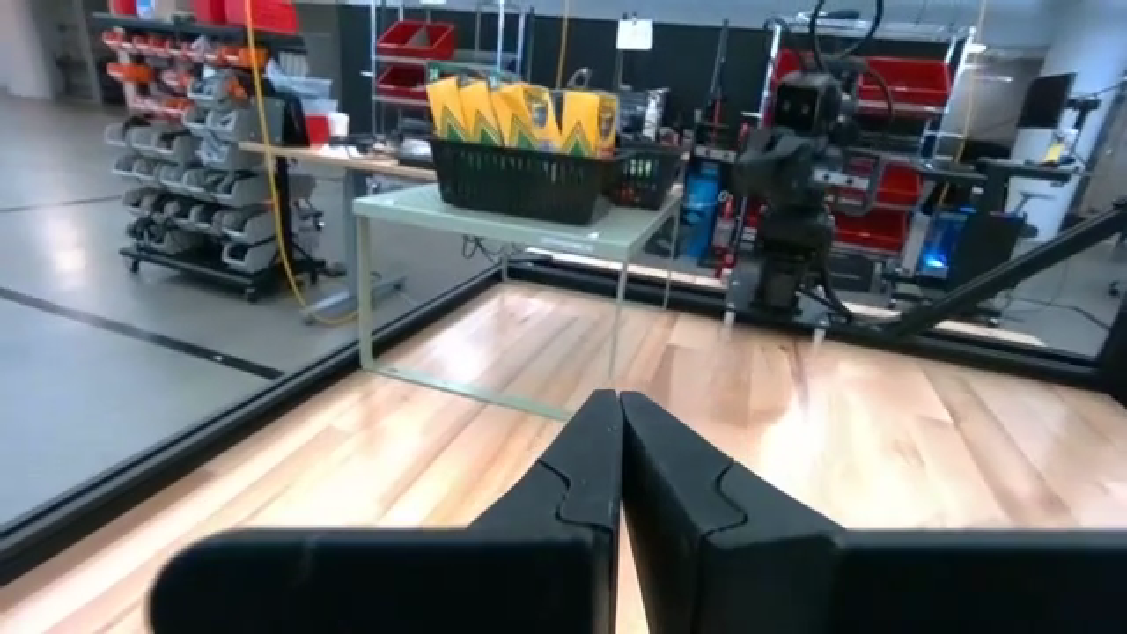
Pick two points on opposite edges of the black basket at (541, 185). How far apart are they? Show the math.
Actual size ~ 13.5 cm
Edges: (437, 173), (601, 193)
Apparent size = sqrt((601 - 437)**2 + (193 - 173)**2) = 165 px
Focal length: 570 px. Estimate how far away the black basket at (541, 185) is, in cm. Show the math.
Depth = focal length * actual size / apparent size = 570 * 13.5 / 165 = 46.6 cm
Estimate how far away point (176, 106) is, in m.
2.58
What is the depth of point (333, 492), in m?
0.36
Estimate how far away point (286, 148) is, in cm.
230.9
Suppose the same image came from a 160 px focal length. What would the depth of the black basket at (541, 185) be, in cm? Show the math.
Depth = focal length * actual size / apparent size = 160 * 13.5 / 165 = 13.1 cm
